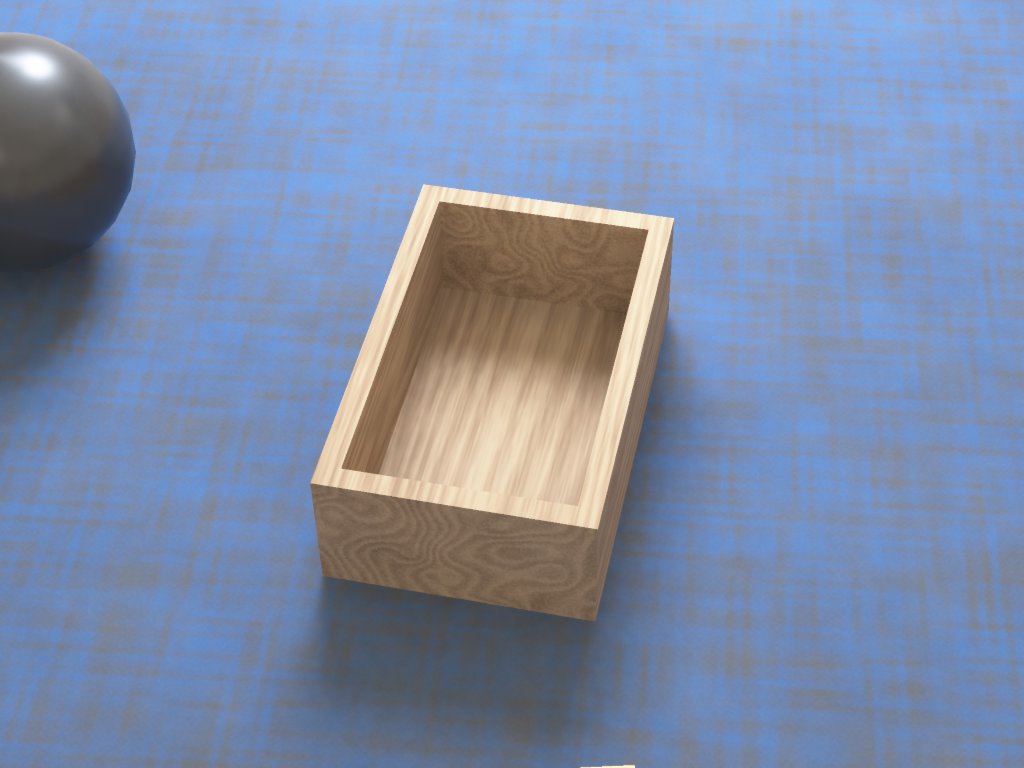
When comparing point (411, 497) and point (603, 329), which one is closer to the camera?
point (411, 497)

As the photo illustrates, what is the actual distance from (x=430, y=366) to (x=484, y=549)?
0.269 ft

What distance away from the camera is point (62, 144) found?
0.538m

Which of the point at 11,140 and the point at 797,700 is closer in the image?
the point at 797,700

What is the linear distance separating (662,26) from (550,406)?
0.577 ft

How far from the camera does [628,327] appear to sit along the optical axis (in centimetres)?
51.1

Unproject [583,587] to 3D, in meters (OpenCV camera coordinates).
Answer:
(0.017, 0.049, 0.483)

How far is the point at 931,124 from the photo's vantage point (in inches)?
24.44

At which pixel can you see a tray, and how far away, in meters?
(497, 403), 0.538 meters

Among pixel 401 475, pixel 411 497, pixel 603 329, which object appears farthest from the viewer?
pixel 603 329

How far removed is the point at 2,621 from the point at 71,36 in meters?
0.238

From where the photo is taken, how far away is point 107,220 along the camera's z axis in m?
0.561

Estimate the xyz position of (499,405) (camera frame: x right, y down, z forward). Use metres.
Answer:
(-0.003, 0.006, 0.538)

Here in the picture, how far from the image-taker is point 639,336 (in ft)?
1.671

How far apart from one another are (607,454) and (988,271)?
0.155m

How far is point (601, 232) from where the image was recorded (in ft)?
1.775

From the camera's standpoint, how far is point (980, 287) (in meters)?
0.571

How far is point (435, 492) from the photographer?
0.474 metres
